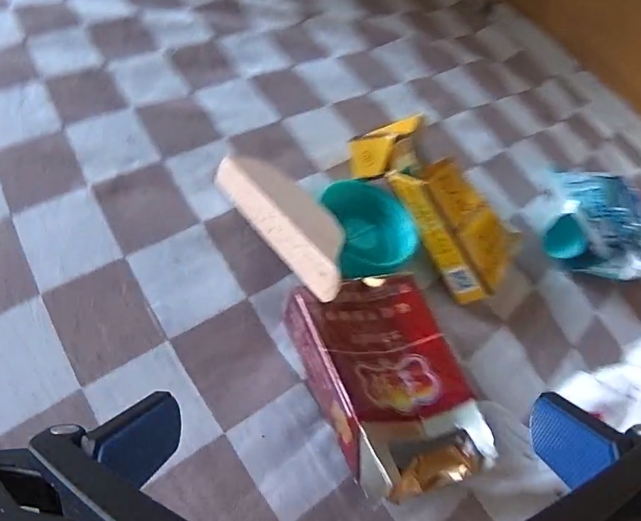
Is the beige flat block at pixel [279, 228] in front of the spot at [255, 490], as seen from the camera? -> no
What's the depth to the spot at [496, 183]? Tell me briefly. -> Estimated at 32.5 cm.
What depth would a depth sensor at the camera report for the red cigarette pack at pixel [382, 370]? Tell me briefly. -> Maybe 18.7 cm.
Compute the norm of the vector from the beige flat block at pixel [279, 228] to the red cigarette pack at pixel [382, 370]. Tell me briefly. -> Somewhere around 7.2 cm.
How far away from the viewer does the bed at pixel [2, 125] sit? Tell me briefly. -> It's roughly 21.6 cm from the lens.
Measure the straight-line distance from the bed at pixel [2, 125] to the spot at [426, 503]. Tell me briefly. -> Close to 25.2 cm.
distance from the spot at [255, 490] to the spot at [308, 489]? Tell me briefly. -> Looks like 2.0 cm.
